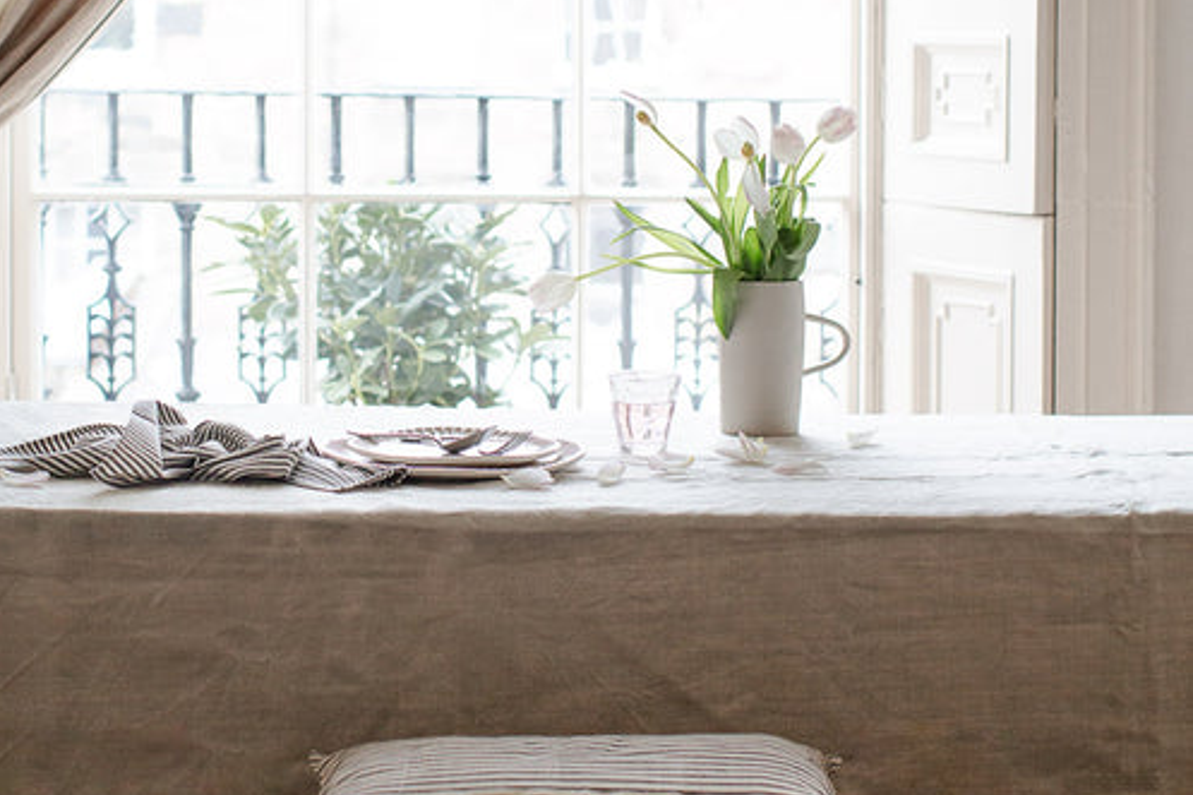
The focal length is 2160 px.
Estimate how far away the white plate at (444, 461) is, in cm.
219.7
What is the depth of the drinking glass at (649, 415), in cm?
228.3
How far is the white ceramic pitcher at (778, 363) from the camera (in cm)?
237.1
